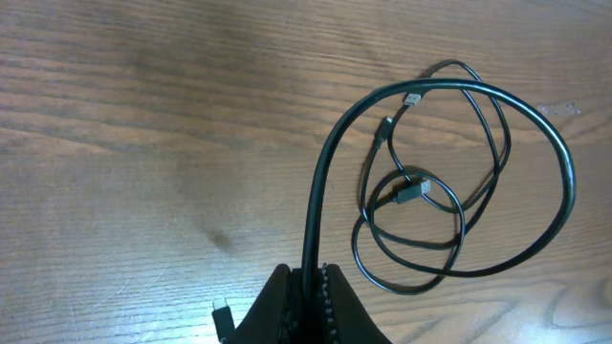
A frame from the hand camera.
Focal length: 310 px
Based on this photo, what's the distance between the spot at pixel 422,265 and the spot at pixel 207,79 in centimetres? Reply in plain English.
The direct distance between the spot at pixel 422,265 and the spot at pixel 207,79 works out to 27.1cm.
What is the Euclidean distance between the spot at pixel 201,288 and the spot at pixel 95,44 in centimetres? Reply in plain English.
The estimated distance from the spot at pixel 95,44 to the spot at pixel 201,288 is 20.8cm.
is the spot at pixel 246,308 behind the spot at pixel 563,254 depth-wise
no
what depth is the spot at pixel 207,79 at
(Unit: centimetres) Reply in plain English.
The scene depth at the spot at pixel 207,79 is 26.4cm.
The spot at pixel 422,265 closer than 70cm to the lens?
yes
